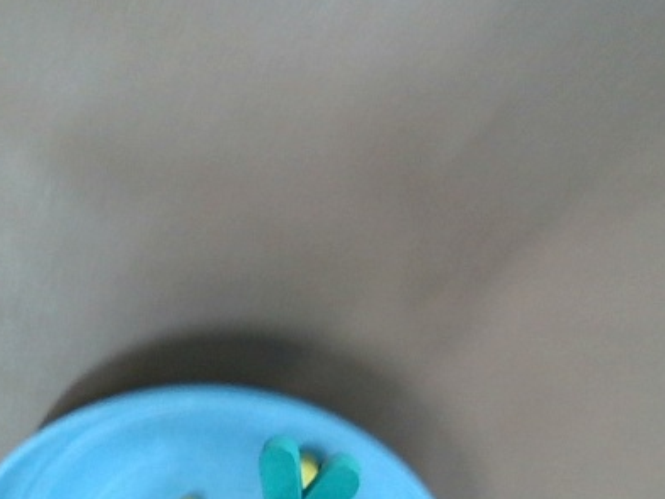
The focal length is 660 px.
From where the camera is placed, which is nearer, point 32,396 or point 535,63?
point 535,63

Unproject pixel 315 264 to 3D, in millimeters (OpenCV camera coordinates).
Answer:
(-6, 6, 230)

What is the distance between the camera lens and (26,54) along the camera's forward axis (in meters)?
0.207

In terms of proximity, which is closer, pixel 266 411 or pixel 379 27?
pixel 379 27

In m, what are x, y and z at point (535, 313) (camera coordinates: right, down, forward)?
(0.075, 0.024, 0.239)

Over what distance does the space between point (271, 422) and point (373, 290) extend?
6.2 cm

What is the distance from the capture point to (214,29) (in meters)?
0.206

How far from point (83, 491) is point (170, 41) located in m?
0.171

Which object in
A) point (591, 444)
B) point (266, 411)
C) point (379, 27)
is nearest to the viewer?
point (379, 27)

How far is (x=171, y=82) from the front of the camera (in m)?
0.211

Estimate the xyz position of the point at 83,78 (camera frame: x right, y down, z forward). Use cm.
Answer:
(-7.7, -5.3, 20.9)

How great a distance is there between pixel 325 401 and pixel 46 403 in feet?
0.349

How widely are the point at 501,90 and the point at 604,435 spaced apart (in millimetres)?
144

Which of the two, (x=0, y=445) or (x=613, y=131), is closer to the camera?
(x=613, y=131)

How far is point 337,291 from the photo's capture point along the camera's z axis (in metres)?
0.234

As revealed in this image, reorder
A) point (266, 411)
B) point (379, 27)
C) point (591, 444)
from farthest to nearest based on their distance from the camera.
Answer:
point (591, 444) > point (266, 411) > point (379, 27)

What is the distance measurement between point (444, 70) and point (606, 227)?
8.0 centimetres

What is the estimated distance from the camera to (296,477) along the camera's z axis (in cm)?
14.7

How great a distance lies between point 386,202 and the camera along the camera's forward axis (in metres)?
0.225

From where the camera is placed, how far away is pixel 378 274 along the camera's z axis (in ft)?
0.763

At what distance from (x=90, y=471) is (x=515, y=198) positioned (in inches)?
7.38

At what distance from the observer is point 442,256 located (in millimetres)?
231

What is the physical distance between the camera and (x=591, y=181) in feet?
0.738
